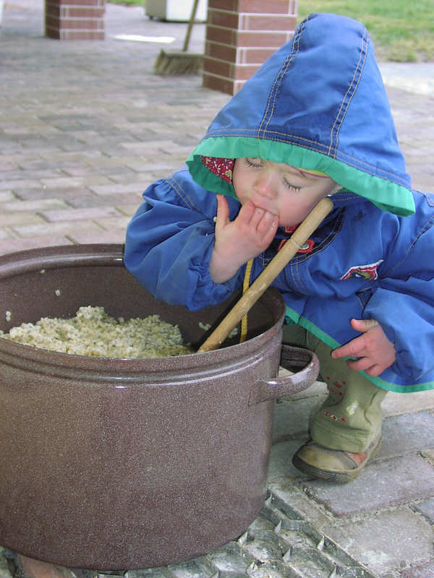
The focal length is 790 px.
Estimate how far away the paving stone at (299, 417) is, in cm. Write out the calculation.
Edge pixels: (273, 445), (323, 398)
True size ≈ 18.0 cm
Size in pixels = √((323 − 273)² + (445 − 398)²) = 69 px
Distance from the camera = focal length × true size ÷ size in pixels = 790 × 18.0 ÷ 69 = 206.1 cm
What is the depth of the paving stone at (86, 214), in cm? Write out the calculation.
Edge pixels: (45, 217), (117, 211)
True size ≈ 30.5 cm
Size in pixels = √((117 − 45)² + (217 − 211)²) = 72 px
Distance from the camera = focal length × true size ÷ size in pixels = 790 × 30.5 ÷ 72 = 334.7 cm
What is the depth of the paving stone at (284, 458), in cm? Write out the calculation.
Edge pixels: (306, 434), (269, 483)
True size ≈ 14.6 cm
Size in pixels = √((306 − 269)² + (483 − 434)²) = 61 px
Distance from the camera = focal length × true size ÷ size in pixels = 790 × 14.6 ÷ 61 = 189.1 cm
